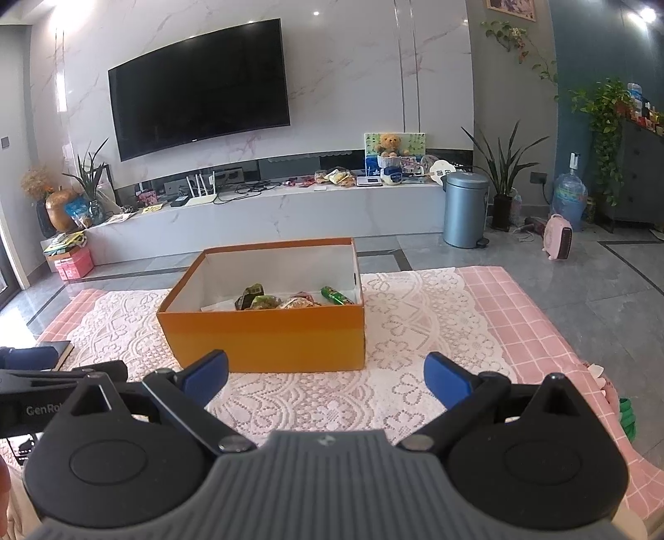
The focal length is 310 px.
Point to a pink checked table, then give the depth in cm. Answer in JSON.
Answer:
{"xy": [523, 315], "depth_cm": 49.6}

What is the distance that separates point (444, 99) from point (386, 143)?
0.508m

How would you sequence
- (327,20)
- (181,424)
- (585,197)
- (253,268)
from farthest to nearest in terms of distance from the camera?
(585,197)
(327,20)
(253,268)
(181,424)

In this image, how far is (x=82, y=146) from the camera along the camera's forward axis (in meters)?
1.631

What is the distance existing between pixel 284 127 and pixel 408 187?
83.2 centimetres

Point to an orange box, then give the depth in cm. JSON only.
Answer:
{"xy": [266, 343], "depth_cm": 40.9}

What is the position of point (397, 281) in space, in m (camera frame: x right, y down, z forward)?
(0.145, 0.003, 0.632)

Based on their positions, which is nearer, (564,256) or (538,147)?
(564,256)

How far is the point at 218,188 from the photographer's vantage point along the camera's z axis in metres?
1.858

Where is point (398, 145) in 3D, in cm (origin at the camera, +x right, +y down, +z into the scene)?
(43.5, -82.9, 176.2)

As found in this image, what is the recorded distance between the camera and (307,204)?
173.3cm

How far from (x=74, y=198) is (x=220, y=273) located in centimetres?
211.5

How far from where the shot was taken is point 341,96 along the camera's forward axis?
1.635 meters

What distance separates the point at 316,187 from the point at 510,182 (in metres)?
1.248

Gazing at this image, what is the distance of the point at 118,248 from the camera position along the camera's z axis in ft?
5.955

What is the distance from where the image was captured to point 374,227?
5.923 feet

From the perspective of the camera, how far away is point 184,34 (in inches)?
52.82

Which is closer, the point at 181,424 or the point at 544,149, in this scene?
the point at 181,424

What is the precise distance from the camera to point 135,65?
1330mm
